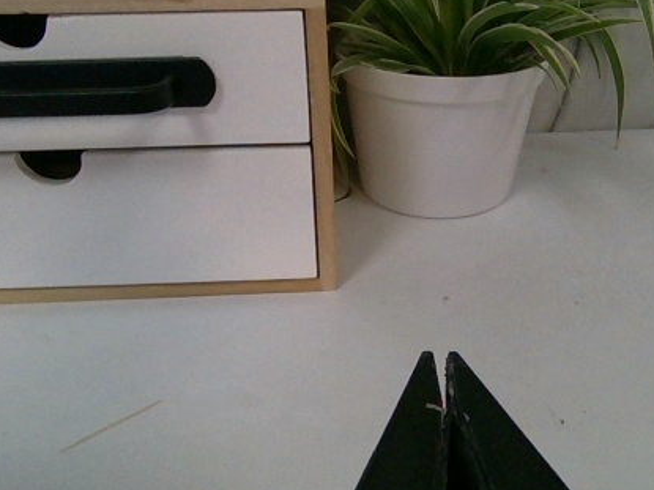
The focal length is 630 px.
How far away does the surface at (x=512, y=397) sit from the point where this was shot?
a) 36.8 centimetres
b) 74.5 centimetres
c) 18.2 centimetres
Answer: a
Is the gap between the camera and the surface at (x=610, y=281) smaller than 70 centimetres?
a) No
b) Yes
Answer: b
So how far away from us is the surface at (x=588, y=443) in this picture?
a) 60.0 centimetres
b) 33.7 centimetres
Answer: b
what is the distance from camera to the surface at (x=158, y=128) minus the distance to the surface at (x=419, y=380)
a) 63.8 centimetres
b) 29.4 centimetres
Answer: b
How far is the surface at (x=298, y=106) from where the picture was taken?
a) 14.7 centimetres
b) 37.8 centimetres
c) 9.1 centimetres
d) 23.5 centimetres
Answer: b
